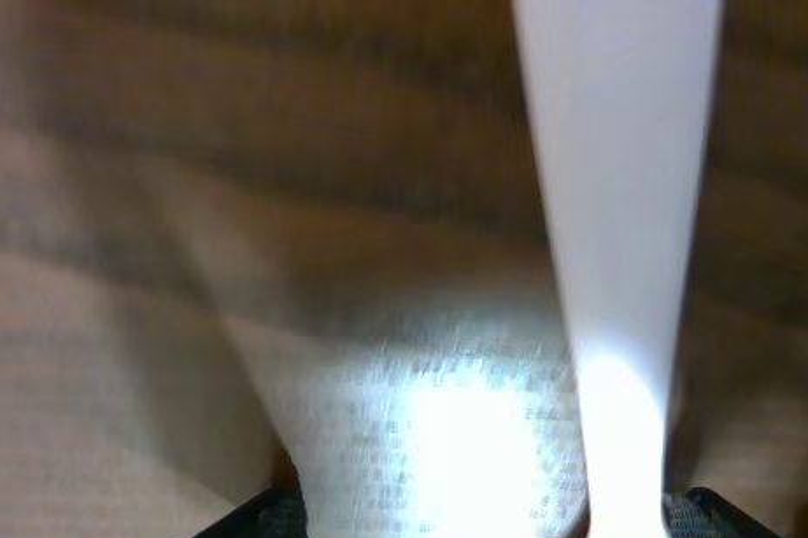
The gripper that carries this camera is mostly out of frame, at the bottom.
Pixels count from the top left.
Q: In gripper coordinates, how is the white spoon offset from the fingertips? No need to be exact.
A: right 2 centimeters / up 7 centimeters / forward 0 centimeters
